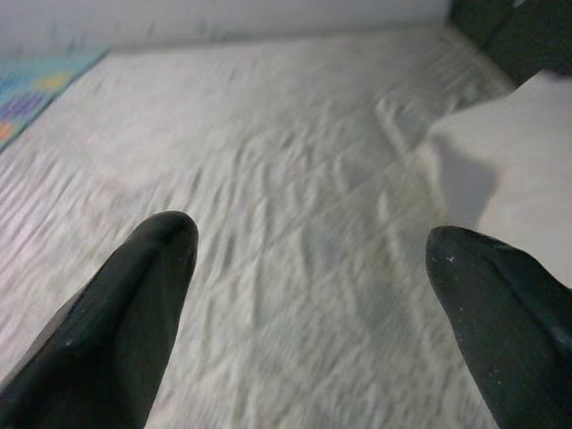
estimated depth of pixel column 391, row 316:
0.466 meters
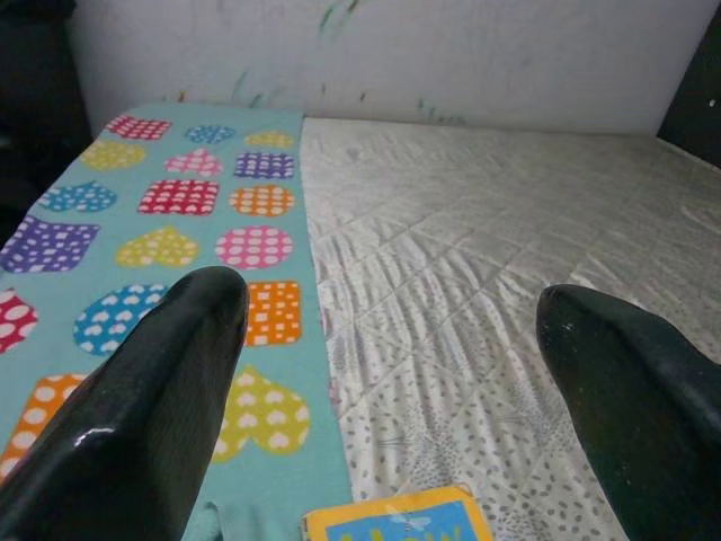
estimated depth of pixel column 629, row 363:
0.070 meters
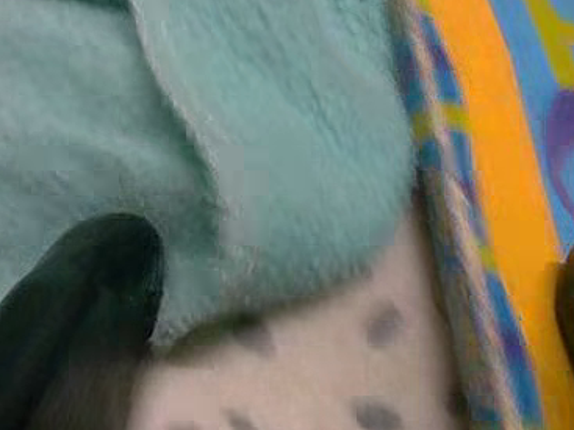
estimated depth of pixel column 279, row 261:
0.091 meters
